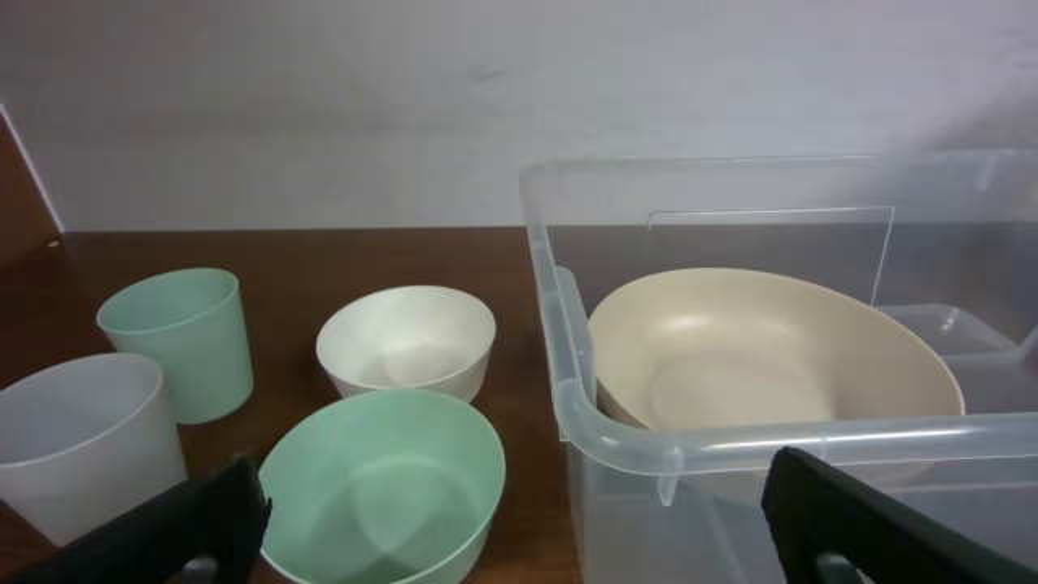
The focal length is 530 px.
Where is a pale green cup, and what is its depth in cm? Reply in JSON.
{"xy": [197, 323], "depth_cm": 30.9}
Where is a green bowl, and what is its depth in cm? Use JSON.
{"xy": [383, 472], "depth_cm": 30.6}
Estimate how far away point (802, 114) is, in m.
0.57
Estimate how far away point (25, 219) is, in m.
0.60
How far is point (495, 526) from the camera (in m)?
0.28
